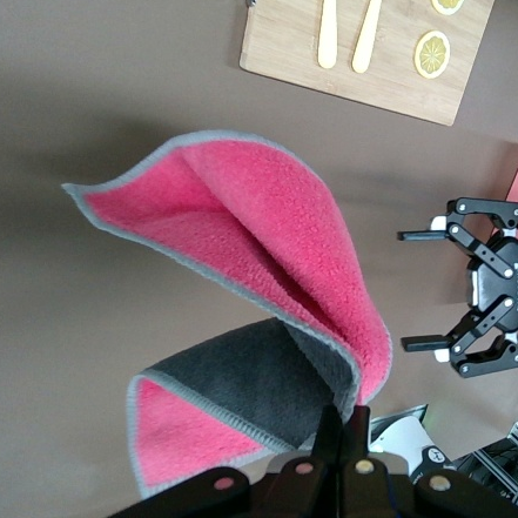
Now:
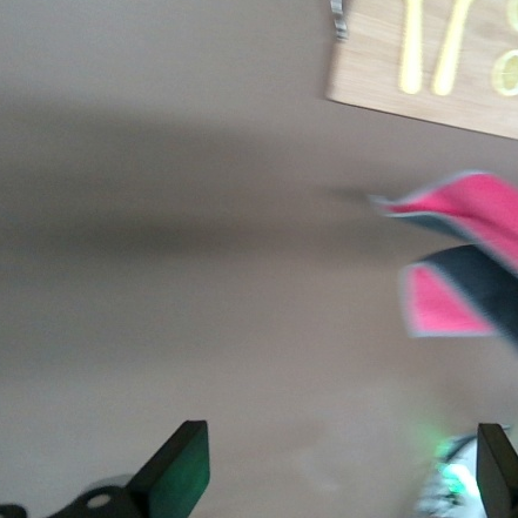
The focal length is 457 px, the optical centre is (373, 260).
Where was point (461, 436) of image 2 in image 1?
[384, 416]
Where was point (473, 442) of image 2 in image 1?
[394, 423]
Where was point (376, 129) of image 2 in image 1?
[291, 104]
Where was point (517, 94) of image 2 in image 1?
[437, 77]
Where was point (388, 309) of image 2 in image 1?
hidden
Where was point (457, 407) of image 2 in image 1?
hidden
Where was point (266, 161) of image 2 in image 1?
[167, 131]
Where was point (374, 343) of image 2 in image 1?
hidden
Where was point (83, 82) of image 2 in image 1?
out of view
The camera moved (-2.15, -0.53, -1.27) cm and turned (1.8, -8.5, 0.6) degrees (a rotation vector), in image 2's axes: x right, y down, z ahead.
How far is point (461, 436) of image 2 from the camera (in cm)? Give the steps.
In image 1: (384, 416)
Lens distortion: small
With the camera's turn undone = (384, 416) rotated by (-1.8, 8.5, -0.6) degrees = (455, 434)
Shift in x = 455 - 461 = -6 px, too small to triangulate
Depth ≈ 96.7 cm
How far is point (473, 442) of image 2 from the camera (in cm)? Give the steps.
In image 1: (394, 423)
Lens distortion: small
With the camera's turn undone = (394, 423) rotated by (-1.8, 8.5, -0.6) degrees = (465, 442)
Shift in x = 465 - 473 = -8 px, too small to triangulate
Depth ≈ 100.5 cm
